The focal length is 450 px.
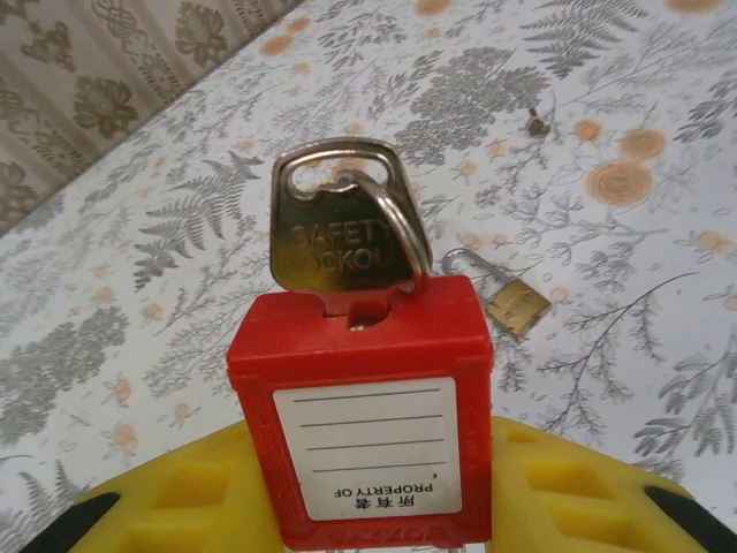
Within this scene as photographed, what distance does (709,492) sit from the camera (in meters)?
0.204

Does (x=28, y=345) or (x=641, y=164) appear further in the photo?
(x=28, y=345)

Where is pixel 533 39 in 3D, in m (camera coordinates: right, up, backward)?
(0.147, 0.217, -0.406)

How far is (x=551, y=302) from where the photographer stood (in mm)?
271

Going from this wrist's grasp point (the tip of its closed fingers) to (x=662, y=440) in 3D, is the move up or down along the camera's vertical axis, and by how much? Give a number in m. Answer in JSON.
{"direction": "down", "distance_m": 0.046}

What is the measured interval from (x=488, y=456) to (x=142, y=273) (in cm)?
37.0

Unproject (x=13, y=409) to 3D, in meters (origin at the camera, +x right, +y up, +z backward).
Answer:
(-0.269, -0.099, -0.332)

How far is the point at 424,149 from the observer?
36.7 cm

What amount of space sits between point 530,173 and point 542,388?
160 mm

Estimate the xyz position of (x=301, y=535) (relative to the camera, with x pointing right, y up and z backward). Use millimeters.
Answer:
(-12, -45, -78)

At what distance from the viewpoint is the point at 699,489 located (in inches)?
8.08

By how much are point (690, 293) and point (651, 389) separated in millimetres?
65

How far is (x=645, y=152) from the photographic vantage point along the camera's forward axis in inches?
12.23

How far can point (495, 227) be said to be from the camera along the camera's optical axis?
0.309 m

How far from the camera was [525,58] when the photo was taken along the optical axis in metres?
0.395

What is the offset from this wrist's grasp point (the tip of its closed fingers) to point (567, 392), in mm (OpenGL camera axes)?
(104, -28, -148)

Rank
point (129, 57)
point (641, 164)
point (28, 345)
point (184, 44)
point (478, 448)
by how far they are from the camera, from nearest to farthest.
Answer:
1. point (478, 448)
2. point (641, 164)
3. point (28, 345)
4. point (129, 57)
5. point (184, 44)

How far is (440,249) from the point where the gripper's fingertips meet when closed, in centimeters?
22.9

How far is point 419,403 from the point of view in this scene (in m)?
0.066

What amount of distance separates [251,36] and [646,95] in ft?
1.539

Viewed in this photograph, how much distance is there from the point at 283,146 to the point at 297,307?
36.8cm

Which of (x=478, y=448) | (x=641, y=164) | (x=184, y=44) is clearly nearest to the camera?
(x=478, y=448)

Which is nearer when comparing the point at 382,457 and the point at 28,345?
the point at 382,457

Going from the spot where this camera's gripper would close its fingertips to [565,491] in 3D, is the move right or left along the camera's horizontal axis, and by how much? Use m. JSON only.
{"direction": "right", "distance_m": 0.029}

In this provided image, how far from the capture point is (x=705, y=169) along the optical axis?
292 millimetres

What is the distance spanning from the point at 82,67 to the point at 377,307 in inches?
21.53

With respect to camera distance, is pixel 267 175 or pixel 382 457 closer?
pixel 382 457
